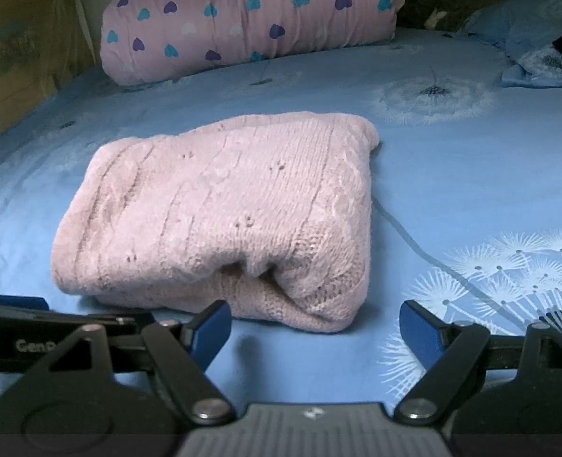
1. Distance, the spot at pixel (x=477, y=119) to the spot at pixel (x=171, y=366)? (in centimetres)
Around 38.1cm, point to point.
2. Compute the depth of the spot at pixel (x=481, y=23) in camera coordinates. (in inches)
The depth is 28.2in.
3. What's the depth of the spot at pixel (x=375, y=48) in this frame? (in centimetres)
I'd say 79.2cm.
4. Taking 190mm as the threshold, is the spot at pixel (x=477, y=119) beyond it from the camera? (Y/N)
Y.
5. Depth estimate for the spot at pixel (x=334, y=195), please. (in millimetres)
161mm from the camera.
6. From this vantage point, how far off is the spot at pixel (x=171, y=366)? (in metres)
It's roughly 0.073m from the lens.
